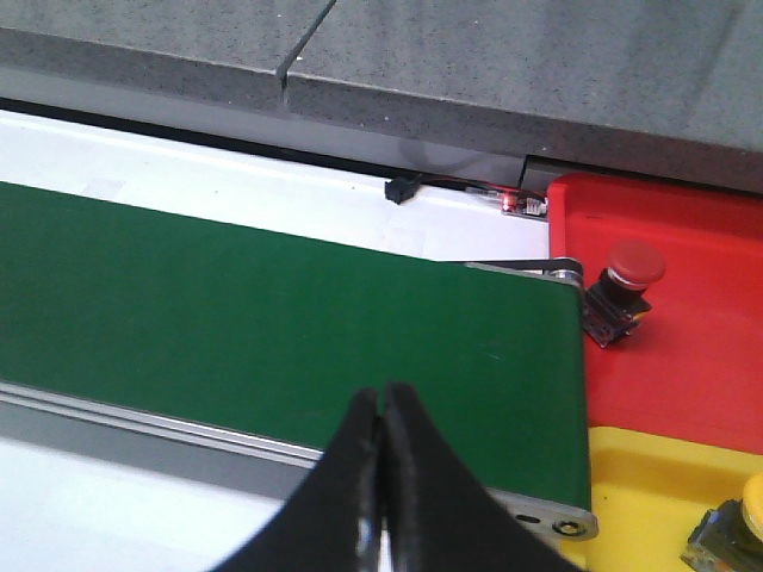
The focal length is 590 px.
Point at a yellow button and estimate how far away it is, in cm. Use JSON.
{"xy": [749, 514], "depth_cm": 28.3}
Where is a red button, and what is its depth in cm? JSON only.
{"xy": [630, 275], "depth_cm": 38.7}
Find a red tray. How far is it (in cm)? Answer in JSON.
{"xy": [681, 371], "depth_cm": 42.6}
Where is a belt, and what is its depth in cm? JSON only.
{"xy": [274, 322], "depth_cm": 35.0}
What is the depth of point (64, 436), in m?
0.363
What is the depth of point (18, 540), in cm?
32.4
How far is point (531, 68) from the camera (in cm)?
53.5
